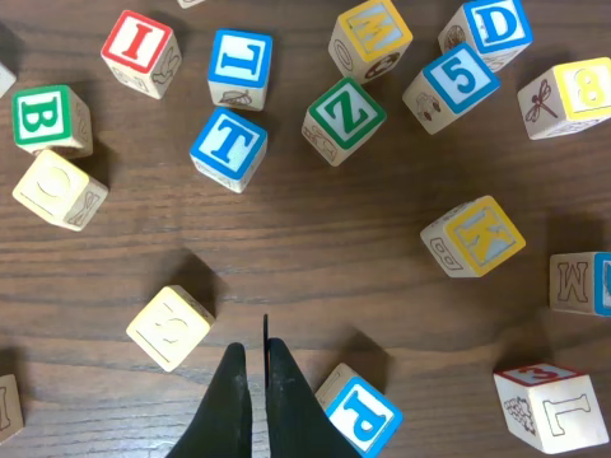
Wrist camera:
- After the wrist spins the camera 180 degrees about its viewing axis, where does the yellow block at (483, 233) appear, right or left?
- Left.
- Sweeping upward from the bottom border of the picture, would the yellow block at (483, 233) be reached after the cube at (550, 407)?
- Yes.
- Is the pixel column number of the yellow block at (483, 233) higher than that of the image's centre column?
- Yes.
